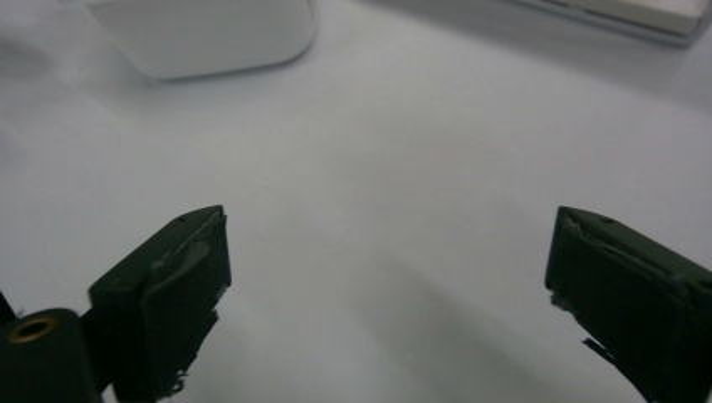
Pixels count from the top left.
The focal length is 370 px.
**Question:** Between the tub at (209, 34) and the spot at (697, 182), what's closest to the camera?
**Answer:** the spot at (697, 182)

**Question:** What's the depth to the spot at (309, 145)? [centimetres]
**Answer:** 18.7 centimetres

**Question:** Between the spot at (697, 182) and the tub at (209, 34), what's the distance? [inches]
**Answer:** 9.5 inches

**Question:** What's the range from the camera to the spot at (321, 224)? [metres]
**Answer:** 0.163 metres

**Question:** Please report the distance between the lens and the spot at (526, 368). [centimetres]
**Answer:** 12.5 centimetres

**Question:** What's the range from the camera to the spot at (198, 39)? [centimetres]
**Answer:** 19.9 centimetres

